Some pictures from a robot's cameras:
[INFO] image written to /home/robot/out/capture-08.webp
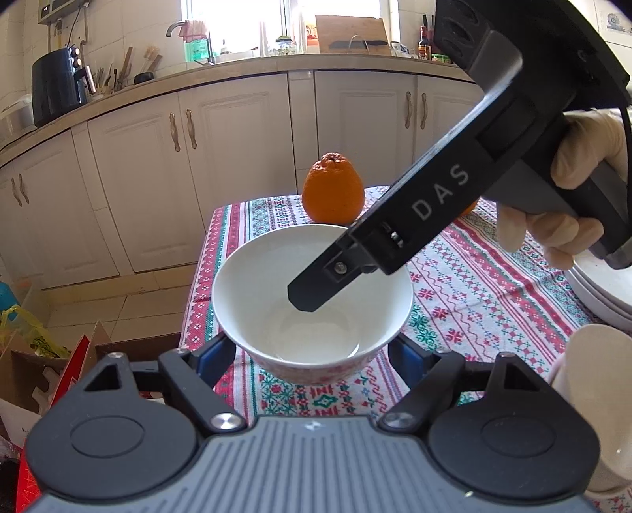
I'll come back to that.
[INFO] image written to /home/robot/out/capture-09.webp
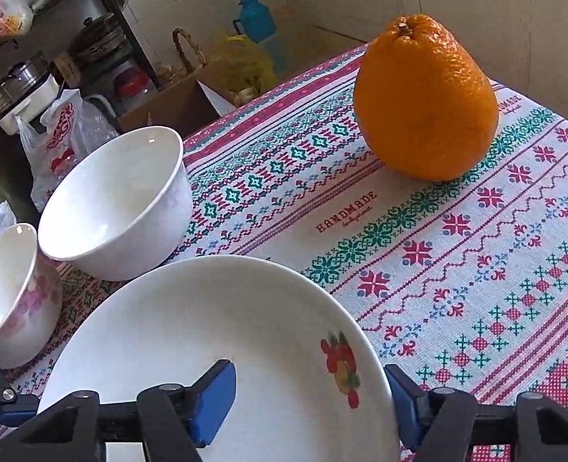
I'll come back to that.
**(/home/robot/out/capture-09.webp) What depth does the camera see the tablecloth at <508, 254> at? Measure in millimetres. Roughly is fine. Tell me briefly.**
The tablecloth at <508, 254> is at a depth of 170mm.

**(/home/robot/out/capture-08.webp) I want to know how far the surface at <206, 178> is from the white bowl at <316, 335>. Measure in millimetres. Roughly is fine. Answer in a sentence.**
The surface at <206, 178> and the white bowl at <316, 335> are 927mm apart.

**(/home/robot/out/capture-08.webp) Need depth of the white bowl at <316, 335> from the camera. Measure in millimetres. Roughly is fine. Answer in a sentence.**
The camera sees the white bowl at <316, 335> at a depth of 183mm.

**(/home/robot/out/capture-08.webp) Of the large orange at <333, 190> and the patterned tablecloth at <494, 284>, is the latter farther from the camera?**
Nope

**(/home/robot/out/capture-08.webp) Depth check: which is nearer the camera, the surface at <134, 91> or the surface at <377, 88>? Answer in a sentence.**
Of the surface at <134, 91> and the surface at <377, 88>, the one in front from the camera's view is the surface at <134, 91>.

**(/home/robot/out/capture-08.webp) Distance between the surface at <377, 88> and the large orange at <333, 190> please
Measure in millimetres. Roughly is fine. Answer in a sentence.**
The large orange at <333, 190> lies at a distance from the surface at <377, 88> of about 775mm.

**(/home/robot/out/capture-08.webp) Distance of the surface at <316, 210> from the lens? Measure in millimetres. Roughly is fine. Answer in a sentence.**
The distance between the lens and the surface at <316, 210> is 353mm.

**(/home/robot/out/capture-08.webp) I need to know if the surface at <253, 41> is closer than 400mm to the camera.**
Nope

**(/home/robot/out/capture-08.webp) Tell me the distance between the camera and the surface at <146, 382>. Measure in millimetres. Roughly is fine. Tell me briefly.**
Measured from the camera, the surface at <146, 382> is 85mm away.

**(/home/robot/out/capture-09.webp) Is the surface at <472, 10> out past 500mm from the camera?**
Yep

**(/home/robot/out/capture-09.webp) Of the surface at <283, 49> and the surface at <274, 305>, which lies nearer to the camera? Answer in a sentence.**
Comparing the surface at <283, 49> with the surface at <274, 305>, the nearer to the camera is the surface at <274, 305>.

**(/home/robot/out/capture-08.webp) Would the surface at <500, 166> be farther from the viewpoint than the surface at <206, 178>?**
Nope

